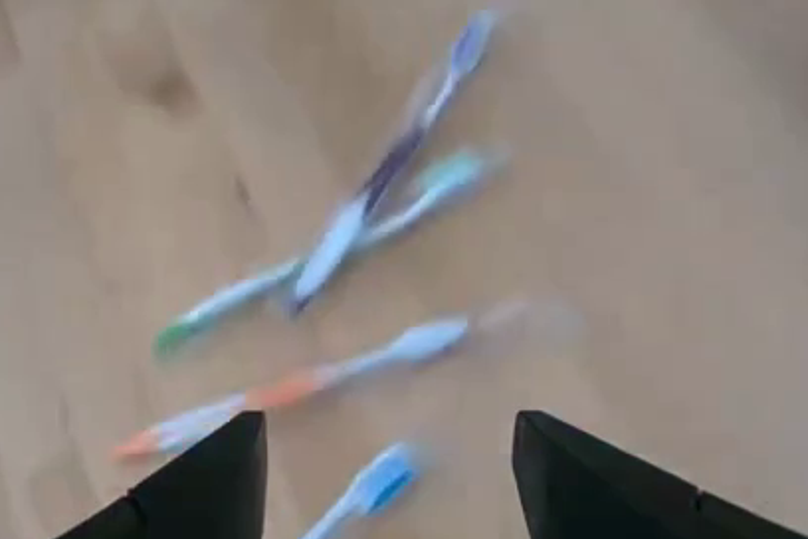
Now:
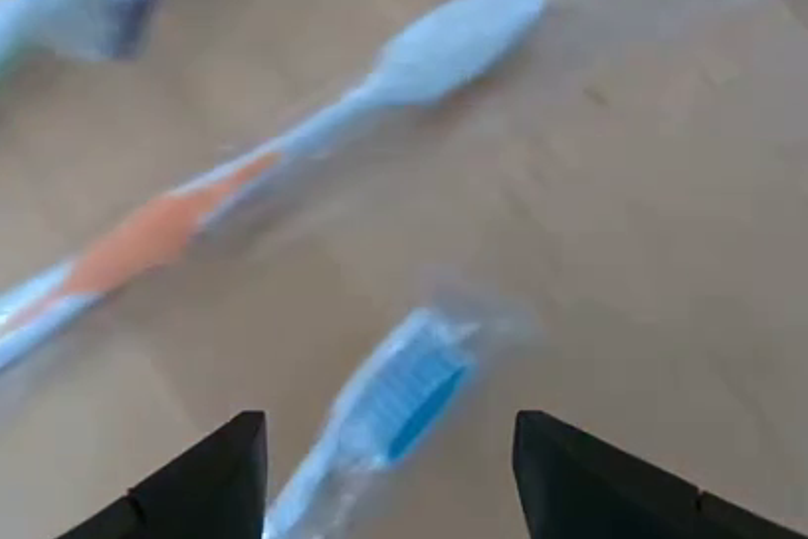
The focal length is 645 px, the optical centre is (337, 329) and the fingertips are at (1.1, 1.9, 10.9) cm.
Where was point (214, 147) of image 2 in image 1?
[324, 360]
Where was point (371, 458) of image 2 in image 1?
[362, 508]
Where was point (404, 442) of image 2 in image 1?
[379, 503]
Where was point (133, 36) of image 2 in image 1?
[298, 313]
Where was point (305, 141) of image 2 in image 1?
[362, 367]
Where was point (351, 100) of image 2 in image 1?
[383, 353]
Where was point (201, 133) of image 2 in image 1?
[320, 353]
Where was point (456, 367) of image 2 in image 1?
[407, 469]
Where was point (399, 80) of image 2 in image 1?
[403, 349]
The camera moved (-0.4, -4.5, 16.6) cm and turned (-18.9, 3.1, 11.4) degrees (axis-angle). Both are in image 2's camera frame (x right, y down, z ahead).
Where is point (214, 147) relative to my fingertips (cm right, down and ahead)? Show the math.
Same point in image 1: (324, 360)
Lens distortion: small
Corrected for the turn = (324, 360) rotated by (18.9, -3.1, -11.4) degrees = (273, 149)
Shift in x = 273 - 214 = 59 px
Pixels from centre = 273 - 337 = -64 px
Depth = (focal length * move right - pixels from centre * move ahead) / shift = (645 * (-0.4) - (-64) * 16.6) / 59 = (-258 - (-1062.4)) / 59 = 804.4 / 59 = 13.6 cm
Right of the camera = (x - centre x) * depth / focal length = (214 - 337) * 13.6 / 645 = -2.6 cm
Down from the camera = (y - centre y) * depth / focal length = (147 - 329) * 13.6 / 645 = -3.8 cm
Offset = (right, down, depth) - fingertips = (-2.6, -3.8, 13.6) - (1.1, 1.9, 10.9) = (-3.7, -5.7, 2.7) cm
Between the fingers? no
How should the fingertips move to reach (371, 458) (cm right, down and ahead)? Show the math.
Same point in image 1: (362, 508)
Lens distortion: small
Corrected for the turn = (362, 508) rotated by (18.9, -3.1, -11.4) degrees = (340, 287)
Shift in y = 287 - 458 = -171 px
Pixels from centre = 287 - 329 = -42 px
Depth = (focal length * move down - pixels from centre * move ahead) / shift = (645 * (-4.5) - (-42) * 16.6) / (-171) = (-2902.5 - (-697.2)) / (-171) = -2205.3 / (-171) = 12.9 cm
Right of the camera = (x - centre x) * depth / focal length = (371 - 337) * 12.9 / 645 = 0.7 cm
Down from the camera = (y - centre y) * depth / focal length = (458 - 329) * 12.9 / 645 = 2.6 cm
Offset = (right, down, depth) - fingertips = (0.7, 2.6, 12.9) - (1.1, 1.9, 10.9) = (-0.4, 0.7, 2.0) cm
Between the fingers? no
